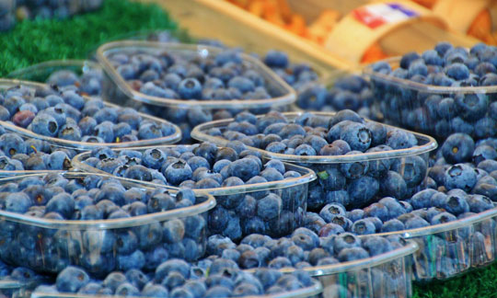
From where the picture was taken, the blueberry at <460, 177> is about 20 inches away.
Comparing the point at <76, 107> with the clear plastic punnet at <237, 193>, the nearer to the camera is the clear plastic punnet at <237, 193>.
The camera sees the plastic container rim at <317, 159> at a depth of 19 inches.
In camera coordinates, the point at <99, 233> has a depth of 16 inches.
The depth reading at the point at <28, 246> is 16 inches.
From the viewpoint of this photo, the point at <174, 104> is 23 inches away.
